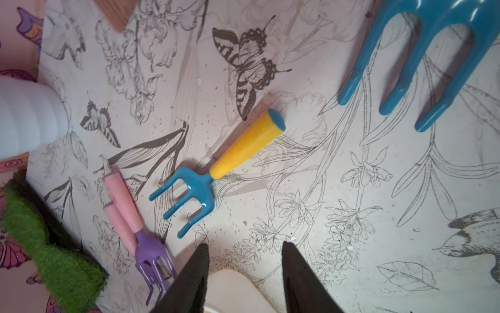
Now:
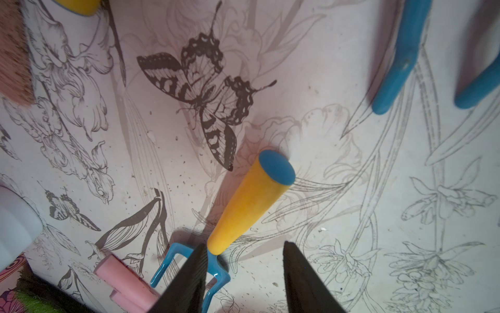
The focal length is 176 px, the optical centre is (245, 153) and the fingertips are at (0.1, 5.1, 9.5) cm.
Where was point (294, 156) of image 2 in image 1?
[288, 120]
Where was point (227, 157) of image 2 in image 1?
[245, 110]
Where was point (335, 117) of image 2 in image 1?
[318, 101]
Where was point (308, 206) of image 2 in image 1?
[287, 159]
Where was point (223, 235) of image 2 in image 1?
[226, 160]
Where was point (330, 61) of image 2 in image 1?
[323, 67]
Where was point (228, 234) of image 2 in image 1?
[230, 159]
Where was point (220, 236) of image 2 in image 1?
[224, 160]
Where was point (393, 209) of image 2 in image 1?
[337, 172]
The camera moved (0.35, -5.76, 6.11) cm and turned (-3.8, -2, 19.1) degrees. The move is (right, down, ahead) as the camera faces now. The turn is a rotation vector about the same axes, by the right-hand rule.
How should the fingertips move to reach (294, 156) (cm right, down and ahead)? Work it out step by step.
Match in image 1: (288, 120)
Lens distortion: small
With the camera's turn undone = (288, 120) rotated by (3.8, 2, -19.1) degrees = (280, 94)
Disparity in y = 94 - 156 = -62 px
Pixels from centre = 94 - 153 = -59 px
Depth = (focal length * move down - pixels from centre * move ahead) / disparity = (176 * (-5.76) - (-59) * 6.11) / (-62) = (-1013.76 - (-360.49)) / (-62) = -653.27 / (-62) = 10.5 cm
Right of the camera = (x - centre x) * depth / focal length = (294 - 245) * 10.5 / 176 = 2.9 cm
Down from the camera = (y - centre y) * depth / focal length = (156 - 153) * 10.5 / 176 = 0.2 cm
From the fingertips = (right, down, depth) - fingertips = (2.9, 0.2, 10.5) - (0.1, 5.1, 9.5) = (2.8, -4.9, 1.0) cm
Is that point where the fingertips would close? no
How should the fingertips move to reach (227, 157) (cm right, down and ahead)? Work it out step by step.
Match in image 1: (245, 110)
Lens distortion: small, but non-square pixels can throw off triangulation
Estimated depth: about 12.7 cm
Right of the camera = (x - centre x) * depth / focal length = (227 - 245) * 12.7 / 176 = -1.3 cm
Down from the camera = (y - centre y) * depth / focal length = (157 - 153) * 12.7 / 176 = 0.3 cm
From the fingertips = (right, down, depth) - fingertips = (-1.3, 0.3, 12.7) - (0.1, 5.1, 9.5) = (-1.4, -4.8, 3.2) cm
Is that point where the fingertips would close? no
